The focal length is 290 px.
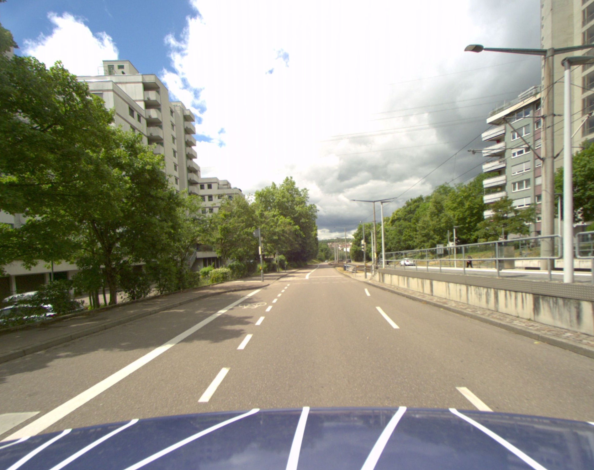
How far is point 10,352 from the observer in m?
5.53

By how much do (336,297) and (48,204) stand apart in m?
9.83

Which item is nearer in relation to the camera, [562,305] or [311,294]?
[562,305]

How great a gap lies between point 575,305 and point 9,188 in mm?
12520

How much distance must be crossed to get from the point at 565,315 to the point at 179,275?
16443 millimetres

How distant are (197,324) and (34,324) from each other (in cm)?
487

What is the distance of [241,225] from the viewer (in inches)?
988

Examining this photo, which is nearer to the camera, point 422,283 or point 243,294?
point 422,283

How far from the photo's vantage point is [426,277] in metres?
10.6

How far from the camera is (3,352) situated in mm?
5557

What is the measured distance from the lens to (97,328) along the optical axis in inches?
293

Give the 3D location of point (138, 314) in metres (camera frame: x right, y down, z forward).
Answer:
(-5.24, 2.64, 9.45)

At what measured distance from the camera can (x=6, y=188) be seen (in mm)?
7481

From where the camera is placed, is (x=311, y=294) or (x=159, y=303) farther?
(x=311, y=294)

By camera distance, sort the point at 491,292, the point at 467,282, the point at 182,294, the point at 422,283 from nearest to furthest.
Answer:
the point at 491,292 → the point at 467,282 → the point at 422,283 → the point at 182,294

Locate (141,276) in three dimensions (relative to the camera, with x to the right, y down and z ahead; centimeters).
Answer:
(-678, 186, 1263)

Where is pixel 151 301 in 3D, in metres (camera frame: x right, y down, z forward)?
(-6.39, 2.95, 12.62)

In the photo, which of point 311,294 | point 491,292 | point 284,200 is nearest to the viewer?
point 491,292

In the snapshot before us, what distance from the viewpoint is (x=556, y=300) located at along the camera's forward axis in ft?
16.5

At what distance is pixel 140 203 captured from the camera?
11828 mm

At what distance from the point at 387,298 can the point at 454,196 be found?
6273cm

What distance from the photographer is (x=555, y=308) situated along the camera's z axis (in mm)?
5014

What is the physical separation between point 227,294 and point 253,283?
5.88m
